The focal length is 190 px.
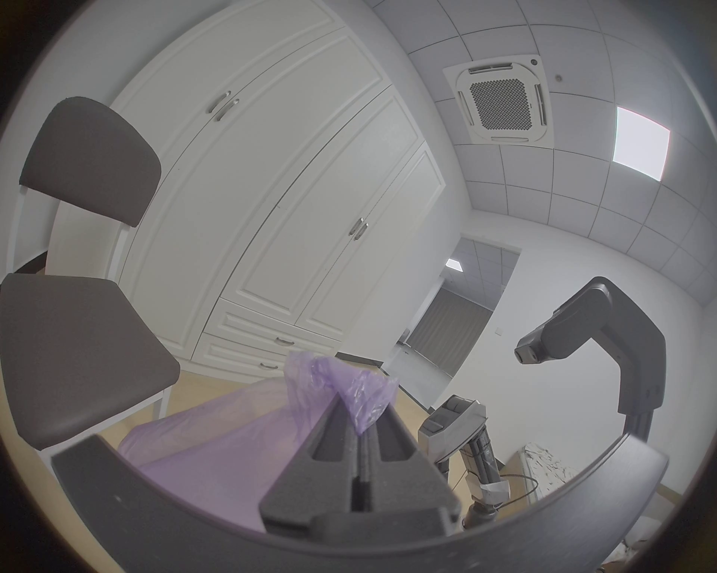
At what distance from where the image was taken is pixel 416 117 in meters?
1.473

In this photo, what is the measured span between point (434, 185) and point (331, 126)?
2.680 ft

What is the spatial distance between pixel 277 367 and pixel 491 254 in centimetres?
418.7

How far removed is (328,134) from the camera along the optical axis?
68.6cm

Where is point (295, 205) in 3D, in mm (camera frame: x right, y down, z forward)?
(-259, -342, 747)

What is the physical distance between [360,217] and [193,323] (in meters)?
0.922

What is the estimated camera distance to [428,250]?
2.388 meters

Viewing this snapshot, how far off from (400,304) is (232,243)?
2.105m

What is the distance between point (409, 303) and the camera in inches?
101.72

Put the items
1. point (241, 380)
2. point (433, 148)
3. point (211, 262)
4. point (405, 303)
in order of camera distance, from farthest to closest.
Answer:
point (405, 303) > point (433, 148) > point (241, 380) > point (211, 262)

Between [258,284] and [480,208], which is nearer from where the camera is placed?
[258,284]

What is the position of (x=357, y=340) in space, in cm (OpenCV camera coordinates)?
(-0.5, 62.7, 223.1)

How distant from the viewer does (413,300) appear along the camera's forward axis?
2621 mm

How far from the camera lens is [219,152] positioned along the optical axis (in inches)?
19.49

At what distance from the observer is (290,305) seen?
0.919m

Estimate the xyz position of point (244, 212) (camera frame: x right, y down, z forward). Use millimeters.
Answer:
(-429, -285, 639)

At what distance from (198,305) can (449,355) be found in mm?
4979

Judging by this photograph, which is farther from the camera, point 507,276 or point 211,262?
point 507,276

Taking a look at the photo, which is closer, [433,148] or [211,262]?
[211,262]

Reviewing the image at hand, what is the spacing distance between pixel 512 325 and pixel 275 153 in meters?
2.619

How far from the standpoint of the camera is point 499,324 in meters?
1.948

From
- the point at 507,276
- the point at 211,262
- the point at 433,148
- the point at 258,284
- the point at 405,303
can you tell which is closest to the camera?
the point at 211,262

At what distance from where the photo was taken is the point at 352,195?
88.2 cm
